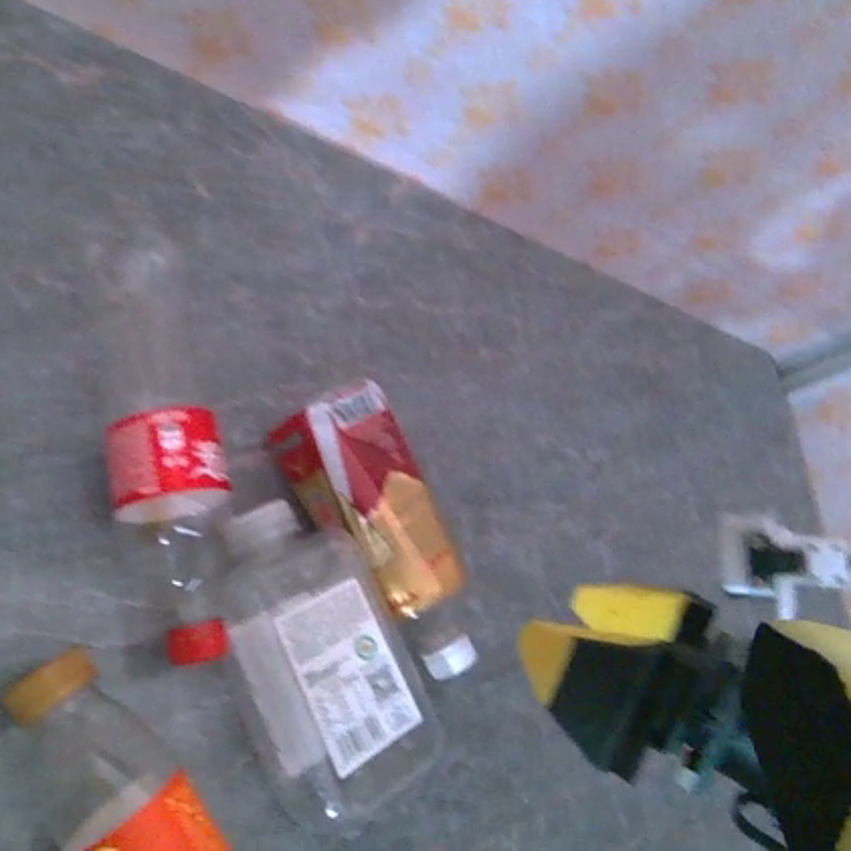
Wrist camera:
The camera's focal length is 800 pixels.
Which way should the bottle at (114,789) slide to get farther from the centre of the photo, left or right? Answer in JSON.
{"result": "left"}
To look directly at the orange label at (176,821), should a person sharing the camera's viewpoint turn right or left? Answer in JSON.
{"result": "left"}
